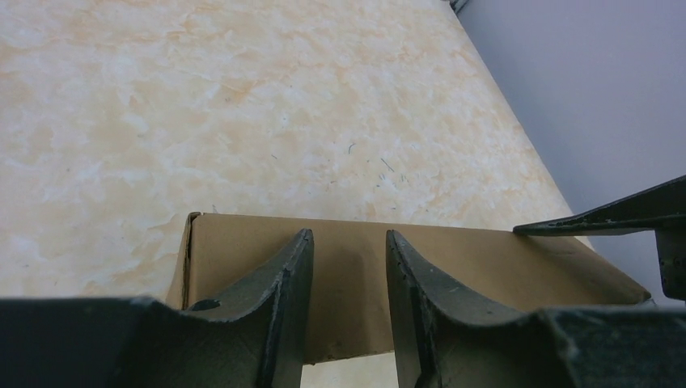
[request] How much farther than the point at x=91, y=276 is the point at x=414, y=90 from the camera (centimeters)?
[reply] 29.9 centimeters
[request] How much farther than the point at x=258, y=259 is the point at x=527, y=118 from the camera (centimeters)?
[reply] 59.4 centimeters
[request] At what distance from the camera does the point at x=99, y=178 appear (centimeters)?
[reply] 29.2 centimeters
[request] How far is the point at x=130, y=116 from where the picture was taken (centimeters)?
[reply] 32.8 centimeters
[request] depth from camera for the point at x=50, y=142
I need it in centimeters.
[reply] 28.7 centimeters
[request] In three-dimensional space, how far apart are the point at x=91, y=276 and the point at x=414, y=90 (centimeters)?
[reply] 48.1 centimeters
